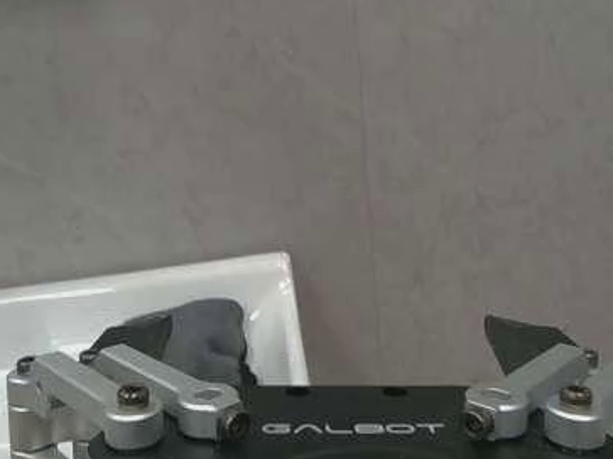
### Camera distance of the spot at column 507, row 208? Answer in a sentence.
Judging by eye, the spot at column 507, row 208 is 62.2 centimetres from the camera.

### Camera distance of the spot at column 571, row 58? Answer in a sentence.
Judging by eye, the spot at column 571, row 58 is 56.6 centimetres from the camera.

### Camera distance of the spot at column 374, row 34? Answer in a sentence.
Judging by eye, the spot at column 374, row 34 is 53.9 centimetres from the camera.

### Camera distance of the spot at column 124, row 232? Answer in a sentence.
Judging by eye, the spot at column 124, row 232 is 58.6 centimetres from the camera.

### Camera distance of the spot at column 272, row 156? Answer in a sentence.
Judging by eye, the spot at column 272, row 156 is 57.3 centimetres from the camera.

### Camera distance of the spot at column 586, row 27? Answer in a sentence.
Judging by eye, the spot at column 586, row 27 is 55.6 centimetres from the camera.

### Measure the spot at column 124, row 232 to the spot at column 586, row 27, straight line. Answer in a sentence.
The spot at column 586, row 27 lies at a distance from the spot at column 124, row 232 of about 44.0 centimetres.

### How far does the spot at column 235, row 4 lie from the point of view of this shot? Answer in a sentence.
The spot at column 235, row 4 lies at roughly 51.4 centimetres from the camera.

